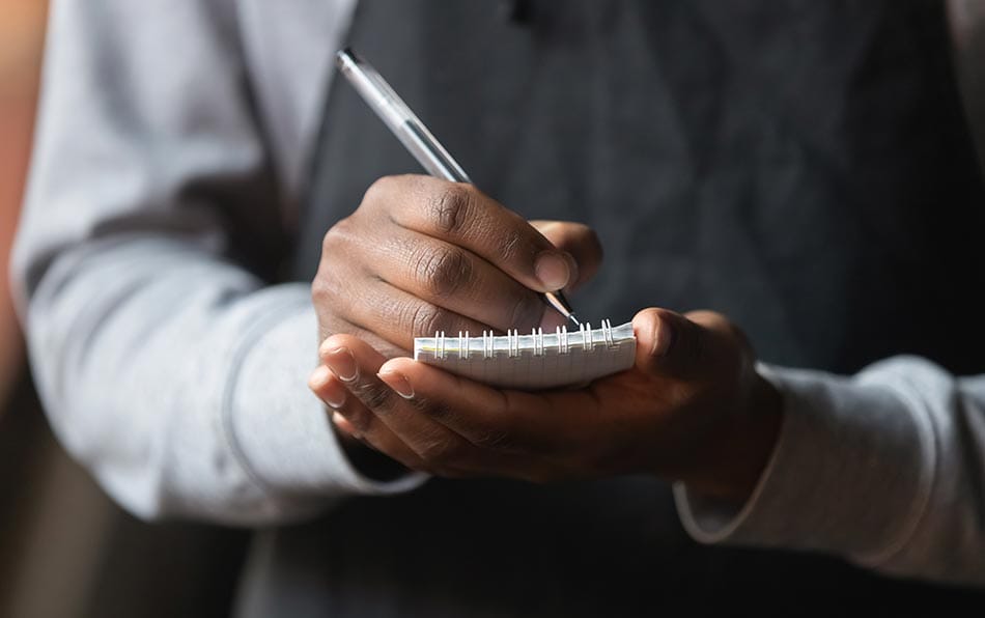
Prompt: How wide does the hand have to open to take the silver pen at (x=416, y=137)?
Response: Probably around 1.0 cm.

Prompt: Compare the depth of the notepad at (x=532, y=356) and the silver pen at (x=416, y=137). Which is farther?
Response: That's the silver pen.

